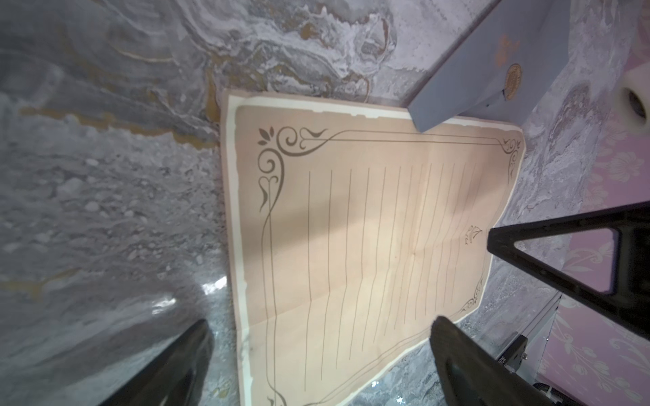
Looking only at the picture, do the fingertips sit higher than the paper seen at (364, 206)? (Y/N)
N
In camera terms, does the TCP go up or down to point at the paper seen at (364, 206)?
Up
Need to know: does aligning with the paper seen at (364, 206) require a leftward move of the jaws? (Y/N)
N
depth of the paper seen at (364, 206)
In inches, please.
Roughly 5.2 inches
